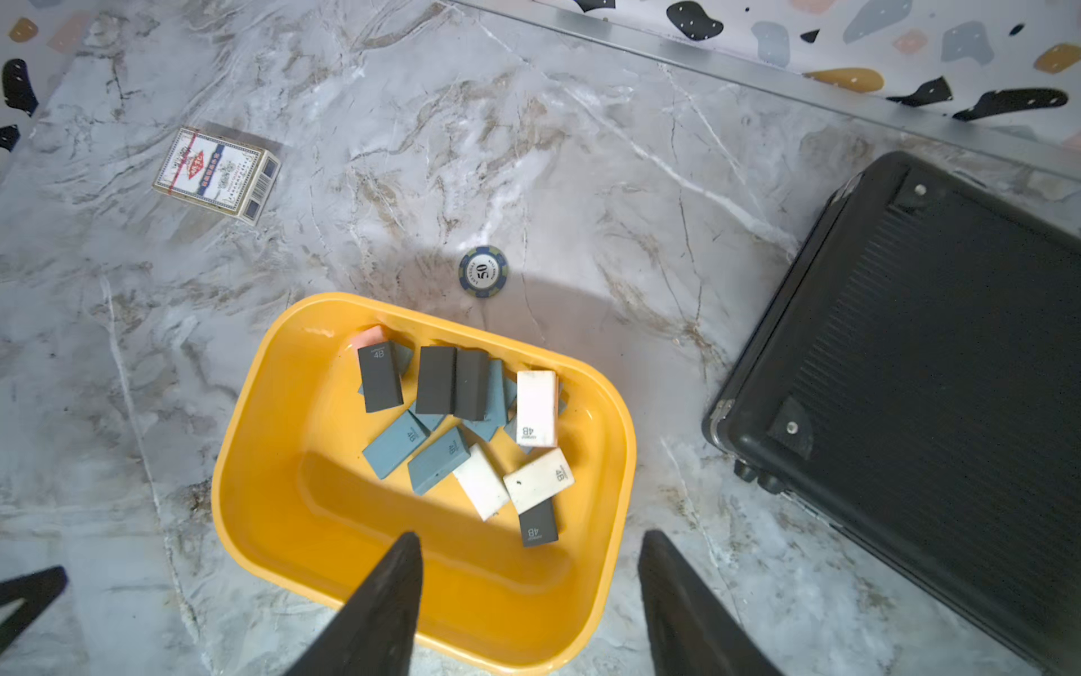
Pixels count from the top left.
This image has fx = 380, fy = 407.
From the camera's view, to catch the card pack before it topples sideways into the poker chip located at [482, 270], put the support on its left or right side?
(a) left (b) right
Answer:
b
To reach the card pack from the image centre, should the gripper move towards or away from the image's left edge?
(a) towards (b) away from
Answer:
a
